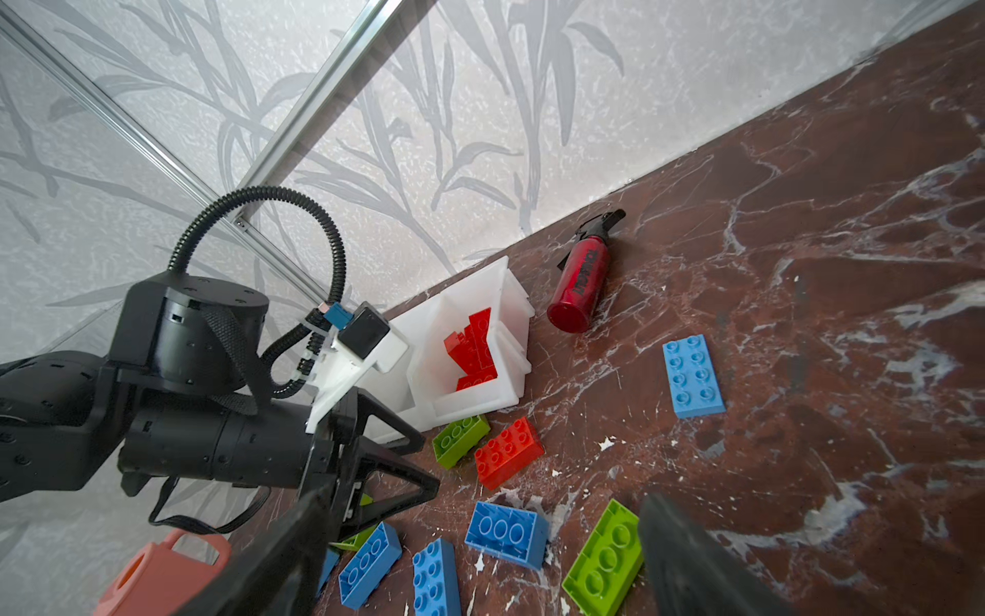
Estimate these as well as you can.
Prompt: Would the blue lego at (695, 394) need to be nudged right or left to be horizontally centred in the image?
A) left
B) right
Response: A

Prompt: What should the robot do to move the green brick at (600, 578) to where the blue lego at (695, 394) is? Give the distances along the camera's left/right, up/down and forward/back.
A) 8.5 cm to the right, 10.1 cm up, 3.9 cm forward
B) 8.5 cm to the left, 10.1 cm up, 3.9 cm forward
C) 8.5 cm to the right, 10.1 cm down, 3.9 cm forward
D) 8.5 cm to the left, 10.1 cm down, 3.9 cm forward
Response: A

